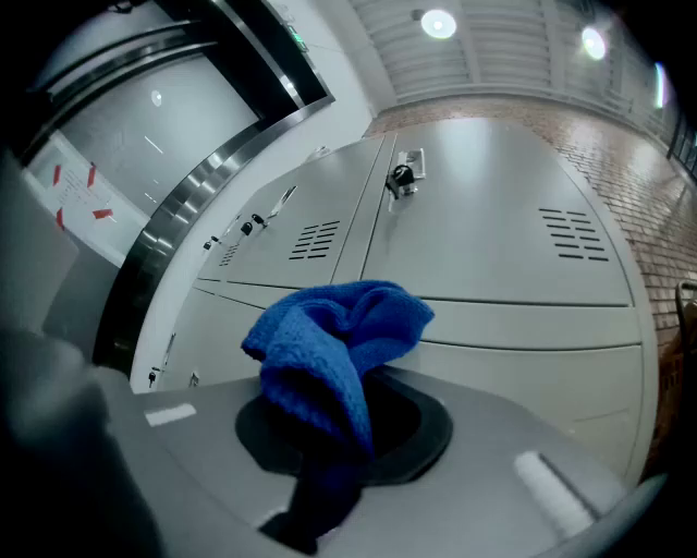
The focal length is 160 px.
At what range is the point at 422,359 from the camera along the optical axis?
99 mm

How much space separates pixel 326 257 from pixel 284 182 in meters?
0.438

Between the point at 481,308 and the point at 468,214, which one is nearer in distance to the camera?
the point at 481,308

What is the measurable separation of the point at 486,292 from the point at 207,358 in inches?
14.38

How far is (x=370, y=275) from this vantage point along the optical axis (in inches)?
5.94

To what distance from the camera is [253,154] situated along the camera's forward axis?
2.068 ft

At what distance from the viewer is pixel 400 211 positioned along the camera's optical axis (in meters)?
0.177

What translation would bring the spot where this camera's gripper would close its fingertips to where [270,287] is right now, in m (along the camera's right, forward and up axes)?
(-0.100, 0.103, 0.041)

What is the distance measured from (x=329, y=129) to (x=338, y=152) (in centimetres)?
117.9

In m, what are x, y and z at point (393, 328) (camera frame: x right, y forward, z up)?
(0.025, 0.092, -0.029)

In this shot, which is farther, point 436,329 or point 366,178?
point 366,178

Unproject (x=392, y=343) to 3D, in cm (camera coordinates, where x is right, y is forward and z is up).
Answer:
(2.5, 9.2, -3.9)

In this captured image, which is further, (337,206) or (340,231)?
(337,206)

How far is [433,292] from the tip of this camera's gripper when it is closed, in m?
0.084

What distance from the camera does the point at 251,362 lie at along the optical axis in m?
0.159

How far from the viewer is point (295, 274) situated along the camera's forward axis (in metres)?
0.199

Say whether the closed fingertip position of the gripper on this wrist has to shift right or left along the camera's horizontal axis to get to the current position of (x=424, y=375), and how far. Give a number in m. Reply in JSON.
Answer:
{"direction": "right", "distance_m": 0.056}

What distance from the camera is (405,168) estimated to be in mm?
162

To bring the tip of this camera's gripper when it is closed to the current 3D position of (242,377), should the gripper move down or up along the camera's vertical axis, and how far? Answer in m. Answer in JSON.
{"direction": "down", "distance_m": 0.062}

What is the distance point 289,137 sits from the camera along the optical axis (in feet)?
2.647

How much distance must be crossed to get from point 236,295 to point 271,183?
526 mm

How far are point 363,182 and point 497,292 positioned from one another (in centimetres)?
24.0

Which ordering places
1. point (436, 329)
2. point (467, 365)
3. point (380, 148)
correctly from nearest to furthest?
1. point (467, 365)
2. point (436, 329)
3. point (380, 148)

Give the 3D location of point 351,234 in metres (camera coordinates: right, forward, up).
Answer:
(0.002, 0.191, 0.052)

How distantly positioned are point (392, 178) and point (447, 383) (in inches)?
7.50

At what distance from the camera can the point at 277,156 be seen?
29.58 inches

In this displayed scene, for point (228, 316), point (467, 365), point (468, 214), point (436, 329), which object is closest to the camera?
point (467, 365)
